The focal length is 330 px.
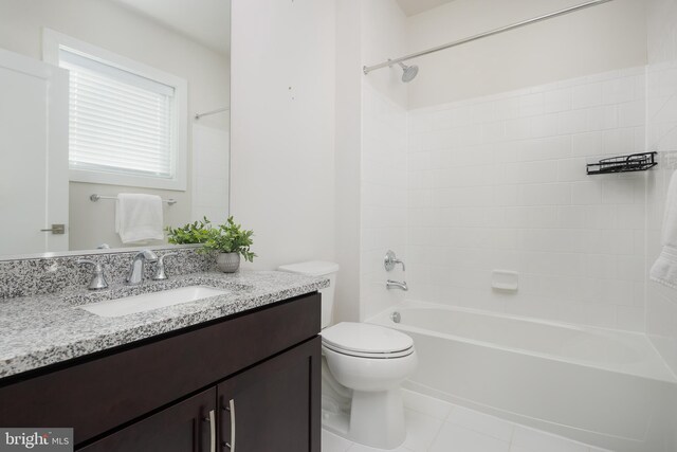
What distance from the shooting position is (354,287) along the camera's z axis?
2139 millimetres

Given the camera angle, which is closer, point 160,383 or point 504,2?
point 160,383

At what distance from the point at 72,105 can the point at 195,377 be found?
0.94 meters

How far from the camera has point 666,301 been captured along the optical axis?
158cm

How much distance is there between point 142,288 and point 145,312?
0.34 meters

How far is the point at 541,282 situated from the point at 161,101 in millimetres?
2429

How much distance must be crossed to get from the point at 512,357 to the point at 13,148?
7.29ft

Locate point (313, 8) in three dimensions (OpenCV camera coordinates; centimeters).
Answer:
(-15, -135, 207)

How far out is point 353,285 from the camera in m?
2.14

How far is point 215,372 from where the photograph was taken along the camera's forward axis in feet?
2.80

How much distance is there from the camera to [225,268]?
1365mm

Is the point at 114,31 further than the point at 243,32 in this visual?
No

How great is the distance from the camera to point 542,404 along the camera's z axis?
1.71m

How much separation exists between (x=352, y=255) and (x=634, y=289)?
1686 mm

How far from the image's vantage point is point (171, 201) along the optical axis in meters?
1.35

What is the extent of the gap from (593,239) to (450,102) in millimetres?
1376

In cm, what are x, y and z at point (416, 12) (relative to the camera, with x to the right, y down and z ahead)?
(63, -174, 271)

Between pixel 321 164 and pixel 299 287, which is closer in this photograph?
pixel 299 287

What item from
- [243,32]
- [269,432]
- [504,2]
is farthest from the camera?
[504,2]

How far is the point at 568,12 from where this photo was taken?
1.62 meters

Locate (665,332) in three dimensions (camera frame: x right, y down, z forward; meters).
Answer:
(1.58, 0.52, 1.61)

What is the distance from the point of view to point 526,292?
7.52 feet

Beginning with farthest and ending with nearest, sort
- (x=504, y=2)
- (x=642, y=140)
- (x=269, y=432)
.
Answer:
(x=504, y=2) > (x=642, y=140) > (x=269, y=432)
